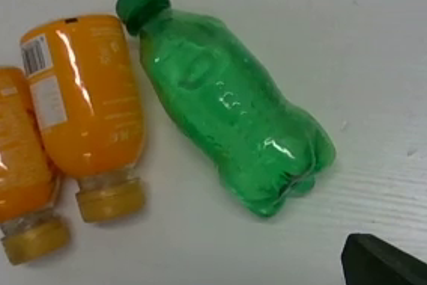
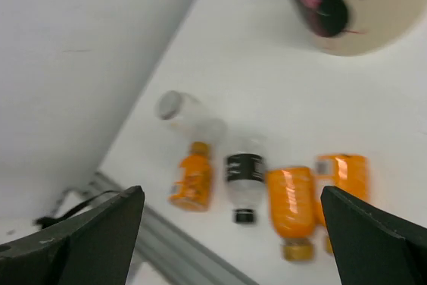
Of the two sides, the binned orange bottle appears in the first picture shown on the left.
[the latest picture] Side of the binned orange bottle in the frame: right.
